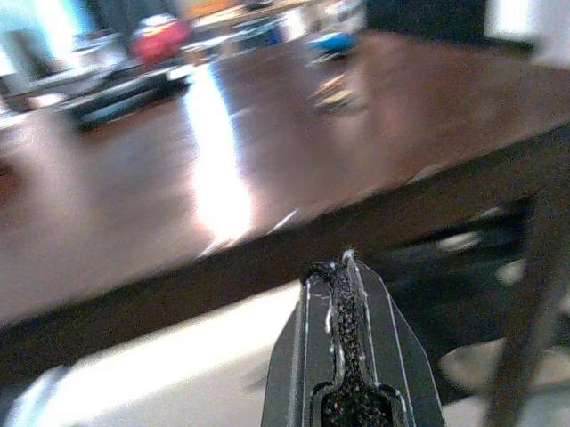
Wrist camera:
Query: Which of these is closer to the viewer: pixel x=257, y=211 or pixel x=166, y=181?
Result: pixel x=257, y=211
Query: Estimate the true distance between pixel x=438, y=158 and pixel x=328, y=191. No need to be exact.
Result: 10cm
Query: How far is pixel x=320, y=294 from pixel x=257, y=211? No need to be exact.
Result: 20cm
